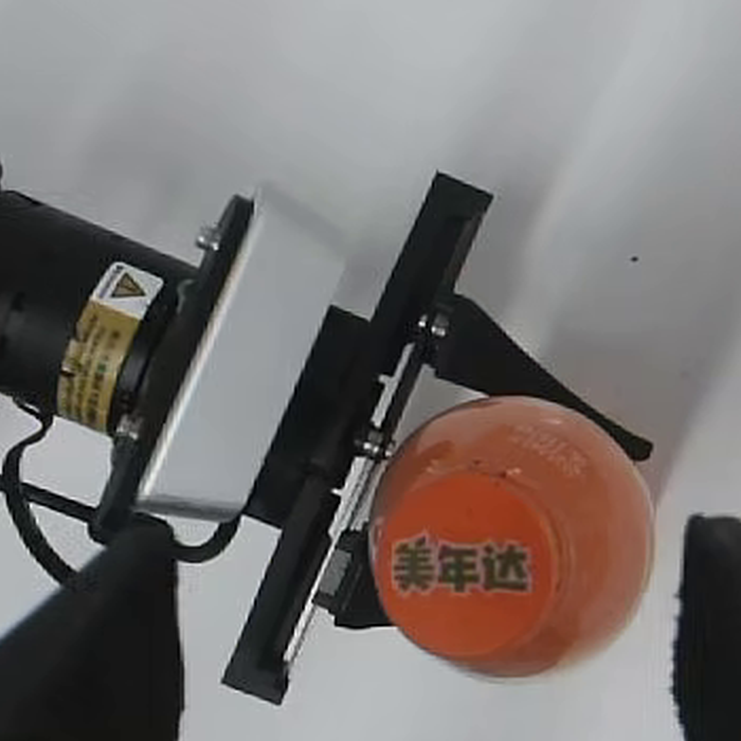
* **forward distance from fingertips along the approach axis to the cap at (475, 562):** 3.6 centimeters
